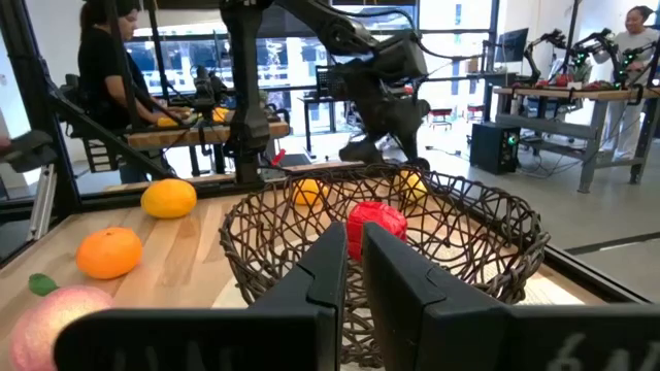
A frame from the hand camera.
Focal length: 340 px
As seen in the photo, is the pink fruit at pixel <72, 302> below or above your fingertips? below
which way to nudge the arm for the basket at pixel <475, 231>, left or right right
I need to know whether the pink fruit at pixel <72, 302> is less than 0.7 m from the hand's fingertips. yep
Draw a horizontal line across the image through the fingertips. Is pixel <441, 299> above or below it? below
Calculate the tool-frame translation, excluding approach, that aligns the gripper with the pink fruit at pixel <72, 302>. left 0.229 m / down 0.136 m
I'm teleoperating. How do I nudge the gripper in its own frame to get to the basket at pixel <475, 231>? right 0.195 m / down 0.170 m / forward 0.327 m
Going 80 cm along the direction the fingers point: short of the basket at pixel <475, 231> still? nope
